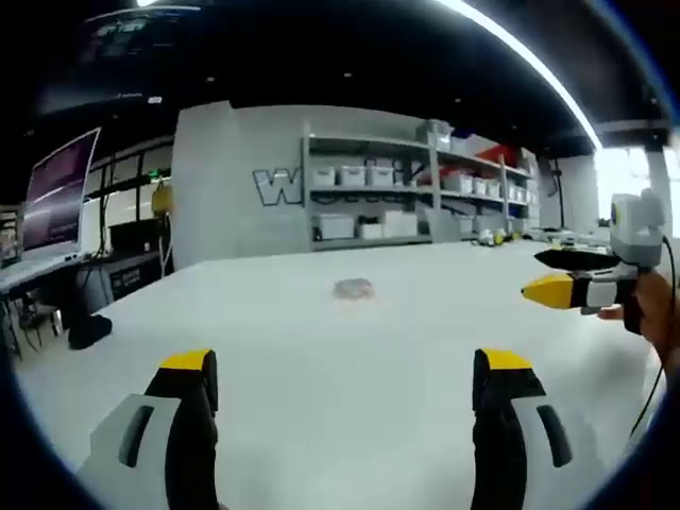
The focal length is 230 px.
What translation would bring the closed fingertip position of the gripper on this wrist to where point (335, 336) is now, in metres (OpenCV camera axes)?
(-0.009, 0.049, 0.142)

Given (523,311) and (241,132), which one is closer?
(523,311)

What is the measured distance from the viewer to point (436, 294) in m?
0.392

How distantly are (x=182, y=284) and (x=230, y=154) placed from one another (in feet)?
7.969

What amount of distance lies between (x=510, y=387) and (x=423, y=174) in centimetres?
347.6

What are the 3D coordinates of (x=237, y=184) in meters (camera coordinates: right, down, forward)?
(-1.291, -0.855, 2.429)

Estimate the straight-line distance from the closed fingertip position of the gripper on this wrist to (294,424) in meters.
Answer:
0.079

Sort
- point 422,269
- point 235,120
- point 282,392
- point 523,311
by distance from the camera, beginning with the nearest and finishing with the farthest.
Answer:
point 282,392 → point 523,311 → point 422,269 → point 235,120

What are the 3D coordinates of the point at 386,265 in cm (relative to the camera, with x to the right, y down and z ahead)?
(13.1, 3.1, 69.8)

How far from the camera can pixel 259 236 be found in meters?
1.345

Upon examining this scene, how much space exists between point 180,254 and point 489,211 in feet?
14.924

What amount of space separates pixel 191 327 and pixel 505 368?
1.200 ft

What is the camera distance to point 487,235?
1038 mm

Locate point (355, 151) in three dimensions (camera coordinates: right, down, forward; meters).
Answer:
(0.142, -1.324, 2.680)

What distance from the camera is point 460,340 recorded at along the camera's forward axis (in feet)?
0.743

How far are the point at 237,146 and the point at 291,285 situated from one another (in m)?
2.625

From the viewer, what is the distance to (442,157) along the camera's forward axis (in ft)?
9.093

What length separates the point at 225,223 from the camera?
7.977ft

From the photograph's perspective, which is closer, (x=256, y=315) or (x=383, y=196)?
(x=256, y=315)

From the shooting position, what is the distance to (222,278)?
58.8 centimetres

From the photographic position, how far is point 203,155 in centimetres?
218.5

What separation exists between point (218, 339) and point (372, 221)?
2800 mm

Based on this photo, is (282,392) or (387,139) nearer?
(282,392)

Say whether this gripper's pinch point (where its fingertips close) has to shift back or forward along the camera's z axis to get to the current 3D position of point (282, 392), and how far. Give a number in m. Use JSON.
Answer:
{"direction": "forward", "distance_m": 0.038}

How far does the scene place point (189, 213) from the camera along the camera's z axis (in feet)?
7.294

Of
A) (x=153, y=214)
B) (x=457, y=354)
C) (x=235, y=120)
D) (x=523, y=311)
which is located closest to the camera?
(x=457, y=354)

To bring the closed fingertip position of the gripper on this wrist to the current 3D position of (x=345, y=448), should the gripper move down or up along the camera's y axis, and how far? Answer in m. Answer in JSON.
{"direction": "down", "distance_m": 0.073}
